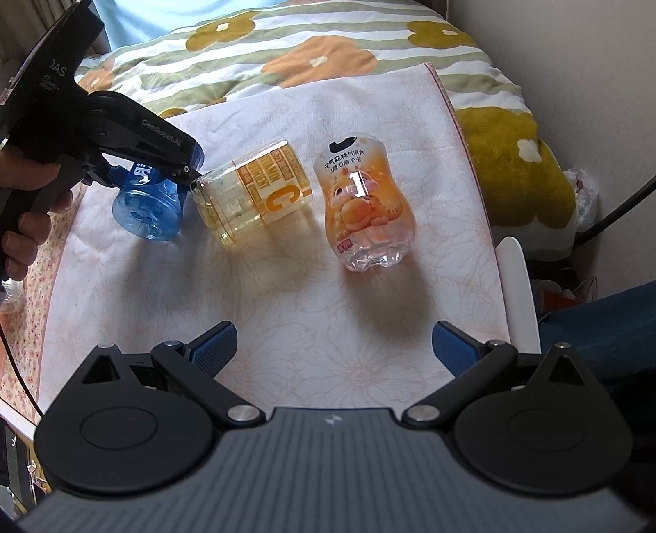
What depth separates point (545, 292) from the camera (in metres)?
0.487

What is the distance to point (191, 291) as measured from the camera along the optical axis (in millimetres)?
231

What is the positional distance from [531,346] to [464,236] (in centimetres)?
10.1

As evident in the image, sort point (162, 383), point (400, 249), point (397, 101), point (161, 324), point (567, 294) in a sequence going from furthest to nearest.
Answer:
point (567, 294), point (397, 101), point (161, 324), point (400, 249), point (162, 383)

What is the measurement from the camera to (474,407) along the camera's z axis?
0.182 ft

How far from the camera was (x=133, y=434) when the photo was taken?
0.141 ft

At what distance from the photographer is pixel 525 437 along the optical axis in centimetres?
4.3

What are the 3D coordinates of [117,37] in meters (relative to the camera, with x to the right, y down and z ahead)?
(-1.143, -1.165, 1.002)

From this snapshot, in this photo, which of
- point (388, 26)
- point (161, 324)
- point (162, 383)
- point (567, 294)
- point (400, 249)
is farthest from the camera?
point (388, 26)

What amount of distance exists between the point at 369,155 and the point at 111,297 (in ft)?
0.855

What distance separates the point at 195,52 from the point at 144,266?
0.886 m

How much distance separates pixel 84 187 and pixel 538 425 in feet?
1.551

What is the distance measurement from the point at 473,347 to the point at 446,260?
0.442 feet

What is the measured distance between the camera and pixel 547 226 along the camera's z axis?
405 millimetres

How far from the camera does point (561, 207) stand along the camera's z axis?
39.6cm

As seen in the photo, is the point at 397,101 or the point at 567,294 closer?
the point at 397,101

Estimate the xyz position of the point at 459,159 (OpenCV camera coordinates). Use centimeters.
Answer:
(11.9, -8.9, 25.6)

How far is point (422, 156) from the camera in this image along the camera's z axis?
0.870 ft

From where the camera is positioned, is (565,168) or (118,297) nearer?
(118,297)

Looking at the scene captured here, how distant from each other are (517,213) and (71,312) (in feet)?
1.928

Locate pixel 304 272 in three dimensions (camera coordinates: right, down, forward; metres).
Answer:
(-0.020, 0.013, 0.231)

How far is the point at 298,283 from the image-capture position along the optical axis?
0.746ft
